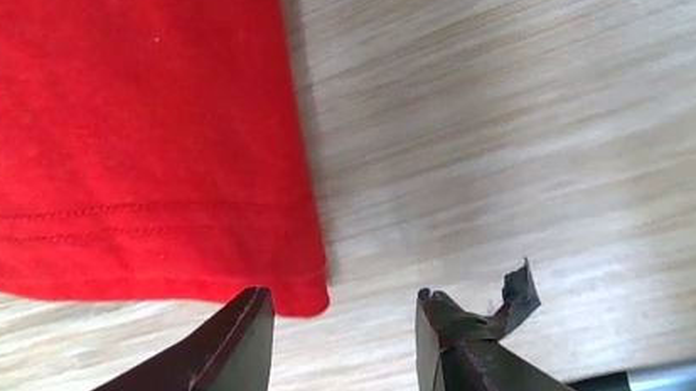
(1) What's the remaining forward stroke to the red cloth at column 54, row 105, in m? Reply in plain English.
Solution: Projected onto the approach axis, the distance from the fingertips to the red cloth at column 54, row 105 comes to 0.031 metres.
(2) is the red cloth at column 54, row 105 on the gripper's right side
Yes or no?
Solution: no
